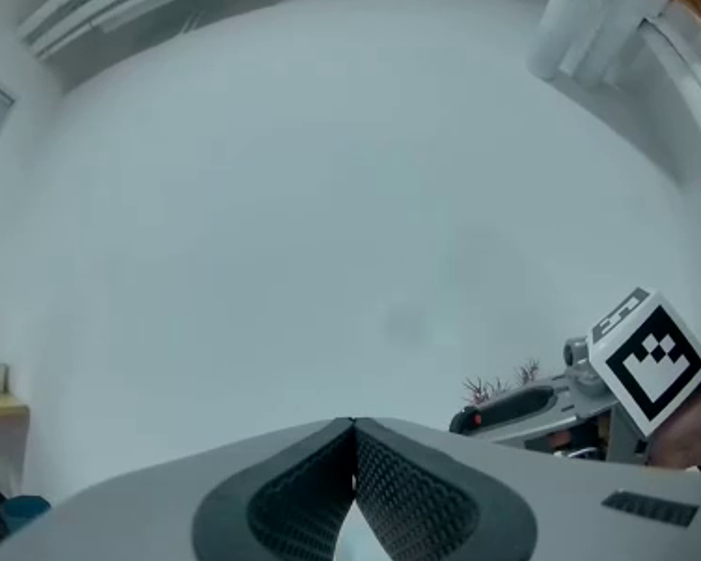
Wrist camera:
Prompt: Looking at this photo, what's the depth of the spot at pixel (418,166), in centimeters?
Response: 75.6

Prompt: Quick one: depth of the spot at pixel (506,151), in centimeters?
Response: 74.1

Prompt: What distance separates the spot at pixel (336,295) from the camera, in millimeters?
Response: 697

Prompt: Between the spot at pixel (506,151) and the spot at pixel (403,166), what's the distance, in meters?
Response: 0.322

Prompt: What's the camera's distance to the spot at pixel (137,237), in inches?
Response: 32.4

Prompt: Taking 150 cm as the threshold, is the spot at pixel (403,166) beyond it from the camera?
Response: No.

